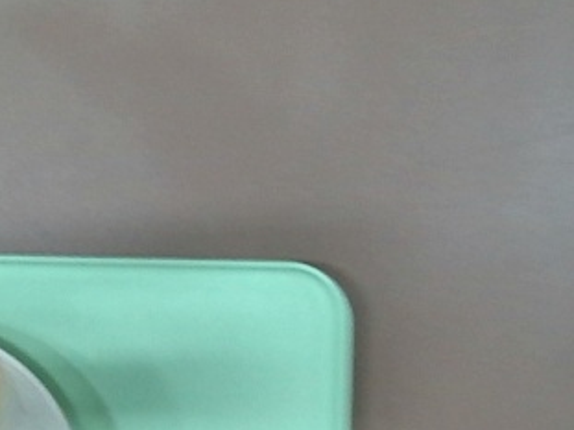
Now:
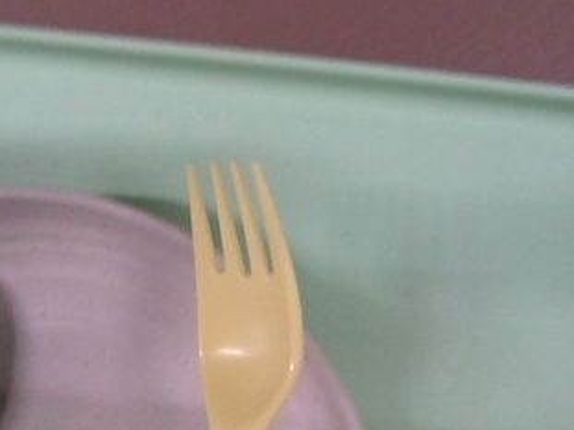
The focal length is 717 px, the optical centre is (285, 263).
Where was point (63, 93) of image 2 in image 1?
out of view
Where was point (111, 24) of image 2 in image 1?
out of view
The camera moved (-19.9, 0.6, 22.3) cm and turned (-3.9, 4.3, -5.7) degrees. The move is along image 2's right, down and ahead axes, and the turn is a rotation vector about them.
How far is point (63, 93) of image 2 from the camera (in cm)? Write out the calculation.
Same point in image 1: out of view, so can't triangulate
Depth by eye ≈ 20.8 cm
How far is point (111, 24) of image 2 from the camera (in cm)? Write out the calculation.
Same point in image 1: out of view, so can't triangulate
Depth by eye ≈ 20.8 cm
